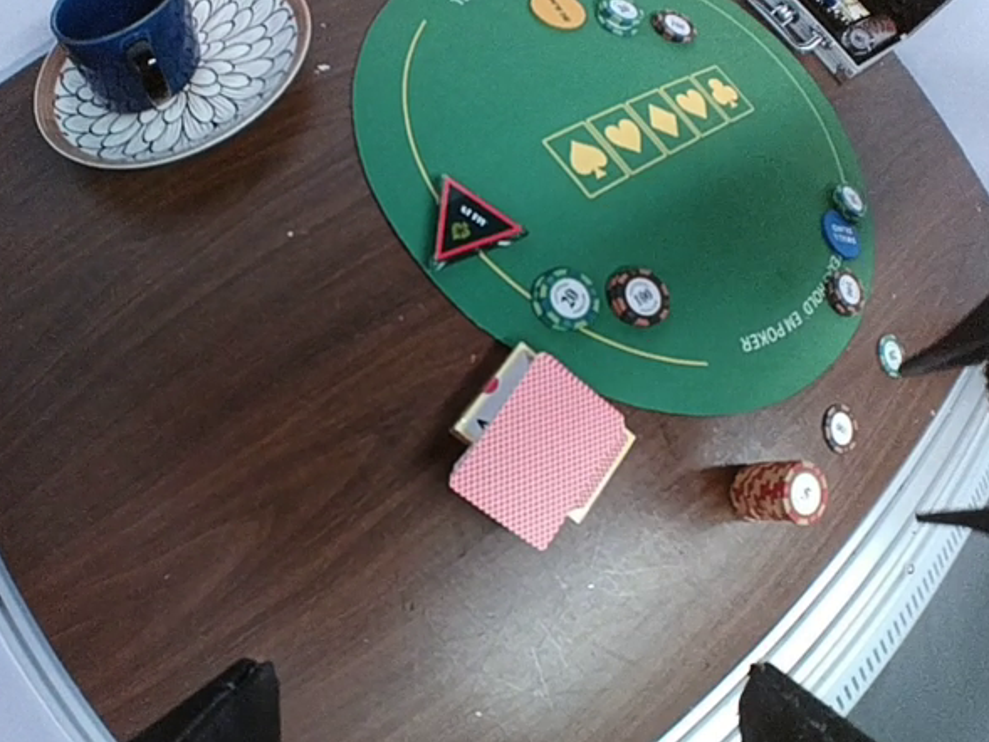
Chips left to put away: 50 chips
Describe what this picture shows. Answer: A green poker mat with chips and a triangular marker lies near red-backed playing cards, a stack of chips, and a blue cup on a patterned saucer.
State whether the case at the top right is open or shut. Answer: The case is open.
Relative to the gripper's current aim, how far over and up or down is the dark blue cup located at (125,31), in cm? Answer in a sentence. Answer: To point right at the dark blue cup located at (125,31), I need to shift 21.8 cm to the left and 19.2 cm up.
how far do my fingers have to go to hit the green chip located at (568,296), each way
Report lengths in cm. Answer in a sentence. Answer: The end effector reaches the green chip located at (568,296) with its fingertips after moving 3.9 cm to the right, 0.7 cm up and 28.9 cm forward.
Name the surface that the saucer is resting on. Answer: It is resting on a dark brown wood-grain table.
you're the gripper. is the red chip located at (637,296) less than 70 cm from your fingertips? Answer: yes
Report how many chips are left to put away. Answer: 50 chips
